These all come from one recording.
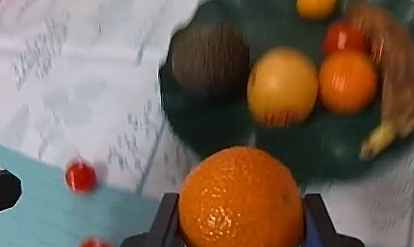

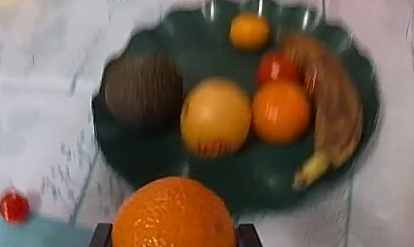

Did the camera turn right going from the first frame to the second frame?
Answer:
yes
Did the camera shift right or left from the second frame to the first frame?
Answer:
left
